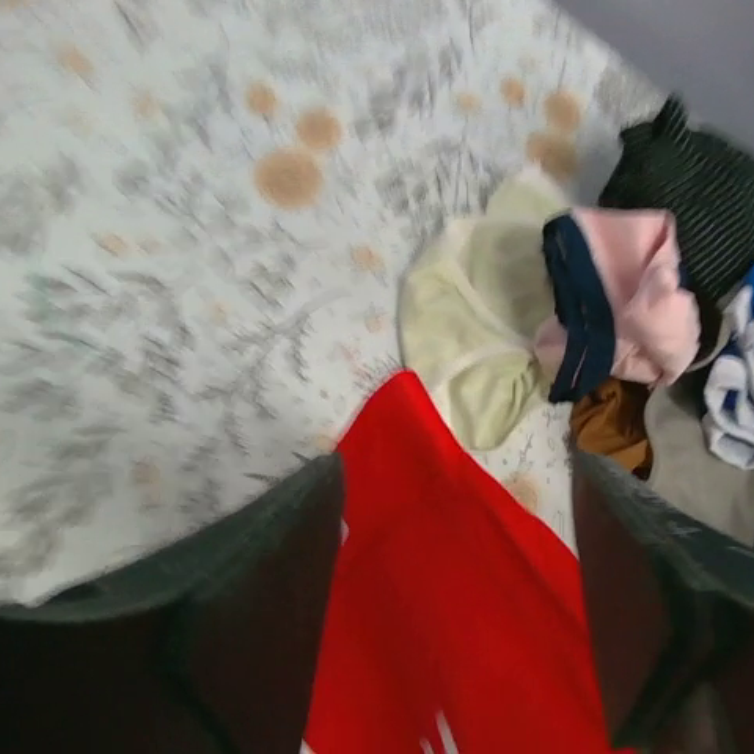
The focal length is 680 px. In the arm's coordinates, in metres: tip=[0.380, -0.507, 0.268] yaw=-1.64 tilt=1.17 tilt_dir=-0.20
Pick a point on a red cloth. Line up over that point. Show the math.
Red cloth: at (456, 655)
Where the gripper would land: (327, 531)
Offset right in the image ~ 0.078 m
Offset up in the image ~ -0.067 m
Image right, in the arm's axes = (cos(yaw), sin(yaw)) = (cos(-1.64), sin(-1.64)) = (-0.069, -0.998)
Image up, in the arm's axes = (-sin(yaw), cos(yaw)) = (0.998, -0.069)
Move = offset right * image right + offset up * image up = 0.078 * (-0.069, -0.998) + (-0.067) * (0.998, -0.069) = (-0.072, -0.073) m
Target = tip + move = (0.380, -0.507) + (-0.072, -0.073) = (0.308, -0.580) m
Length of the move = sqrt((-0.072)**2 + (-0.073)**2) = 0.103 m
Lined up before the move (within 0.02 m)? 0.103 >= 0.02, so no
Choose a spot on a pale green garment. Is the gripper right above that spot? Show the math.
Pale green garment: at (475, 299)
Where the gripper would land: (327, 531)
Offset right in the image ~ 0.079 m
Offset up in the image ~ 0.141 m
Image right, in the arm's axes = (cos(yaw), sin(yaw)) = (cos(-1.64), sin(-1.64)) = (-0.069, -0.998)
Image up, in the arm's axes = (-sin(yaw), cos(yaw)) = (0.998, -0.069)
Move = offset right * image right + offset up * image up = 0.079 * (-0.069, -0.998) + 0.141 * (0.998, -0.069) = (0.135, -0.089) m
Target = tip + move = (0.380, -0.507) + (0.135, -0.089) = (0.515, -0.596) m
Length of the move = sqrt(0.135**2 + (-0.089)**2) = 0.162 m
Lined up (within 0.02 m)? 0.162 >= 0.02, so no
